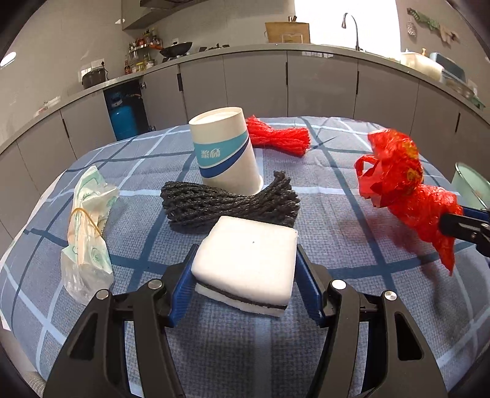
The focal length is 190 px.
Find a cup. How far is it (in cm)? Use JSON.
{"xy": [223, 149], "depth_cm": 16.0}
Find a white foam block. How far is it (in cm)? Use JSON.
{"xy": [244, 263], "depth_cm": 9.9}
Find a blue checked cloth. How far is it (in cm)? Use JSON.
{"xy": [227, 351], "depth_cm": 9.0}
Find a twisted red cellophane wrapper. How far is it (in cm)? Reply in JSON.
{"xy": [392, 184], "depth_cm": 11.9}
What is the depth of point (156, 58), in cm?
157.2
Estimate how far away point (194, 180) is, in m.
0.237
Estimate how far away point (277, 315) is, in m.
0.098
